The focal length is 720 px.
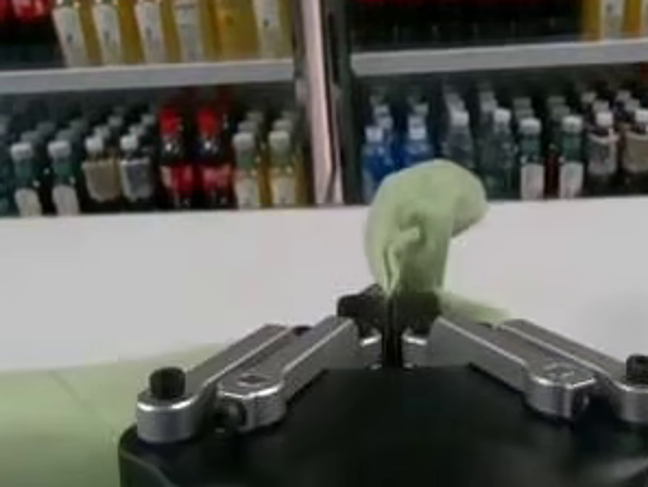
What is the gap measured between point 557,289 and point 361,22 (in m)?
0.966

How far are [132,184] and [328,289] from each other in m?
1.073

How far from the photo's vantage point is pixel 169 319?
0.436 meters

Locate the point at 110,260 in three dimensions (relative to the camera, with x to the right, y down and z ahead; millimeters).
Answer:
(-143, 11, 505)

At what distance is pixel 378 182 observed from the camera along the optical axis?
1.383 m

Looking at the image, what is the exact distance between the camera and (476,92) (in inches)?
58.08

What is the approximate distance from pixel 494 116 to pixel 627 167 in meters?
0.280

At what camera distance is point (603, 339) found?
1.227ft

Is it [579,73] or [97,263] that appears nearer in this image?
[97,263]

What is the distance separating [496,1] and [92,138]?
812 millimetres

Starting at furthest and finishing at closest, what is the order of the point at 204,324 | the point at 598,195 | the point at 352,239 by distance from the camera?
the point at 598,195 > the point at 352,239 > the point at 204,324

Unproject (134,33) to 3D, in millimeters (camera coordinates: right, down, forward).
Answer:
(-345, -385, 1331)

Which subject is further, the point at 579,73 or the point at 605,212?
the point at 579,73

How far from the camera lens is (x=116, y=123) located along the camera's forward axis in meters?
1.526

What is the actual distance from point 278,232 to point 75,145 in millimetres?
1069

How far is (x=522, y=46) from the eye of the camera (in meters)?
1.240

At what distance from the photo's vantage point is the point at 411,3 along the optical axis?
1.263 metres

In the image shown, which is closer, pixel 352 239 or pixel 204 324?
pixel 204 324

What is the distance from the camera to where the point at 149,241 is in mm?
527

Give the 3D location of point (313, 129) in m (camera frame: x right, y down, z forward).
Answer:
(-0.017, -0.200, 1.255)

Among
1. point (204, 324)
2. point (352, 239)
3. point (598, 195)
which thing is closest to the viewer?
point (204, 324)

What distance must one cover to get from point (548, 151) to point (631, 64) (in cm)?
33.0

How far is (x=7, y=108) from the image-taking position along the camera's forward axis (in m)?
1.608
